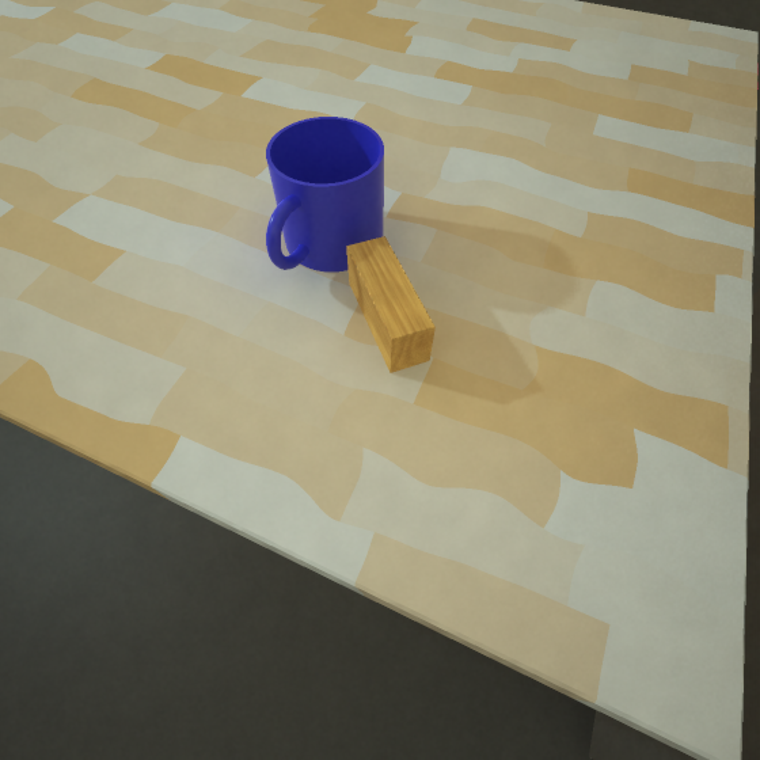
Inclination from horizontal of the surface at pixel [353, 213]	90 degrees
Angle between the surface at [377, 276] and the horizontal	0 degrees
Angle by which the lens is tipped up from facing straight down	31 degrees
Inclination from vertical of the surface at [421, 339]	0 degrees
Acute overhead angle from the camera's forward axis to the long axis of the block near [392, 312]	21 degrees
